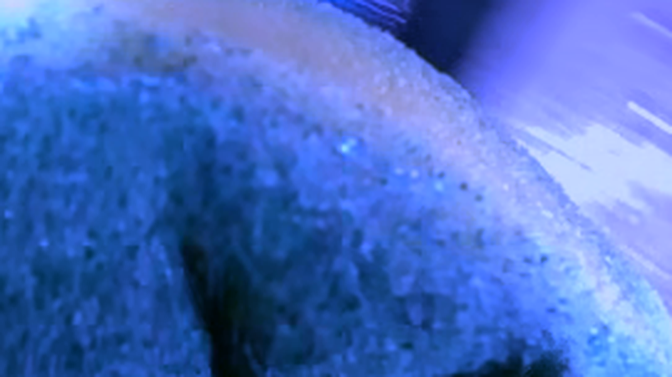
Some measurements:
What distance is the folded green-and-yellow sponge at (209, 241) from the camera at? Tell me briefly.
Depth: 2.4 in.
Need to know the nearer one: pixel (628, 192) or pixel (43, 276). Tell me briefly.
The nearer one is pixel (43, 276).
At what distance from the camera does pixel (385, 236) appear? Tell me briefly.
Depth: 2.5 in.
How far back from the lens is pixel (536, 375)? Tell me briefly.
2.6 in or so.
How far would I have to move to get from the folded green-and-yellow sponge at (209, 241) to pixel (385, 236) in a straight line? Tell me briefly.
Straight line: 0.5 in.
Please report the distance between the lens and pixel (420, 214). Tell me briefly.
The camera is 2.5 in from pixel (420, 214).
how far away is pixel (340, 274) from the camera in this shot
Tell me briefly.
2.5 in or so.
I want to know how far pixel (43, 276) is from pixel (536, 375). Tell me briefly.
Looks like 1.5 in.
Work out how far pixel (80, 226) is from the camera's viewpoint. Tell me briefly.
Maybe 2.3 in.
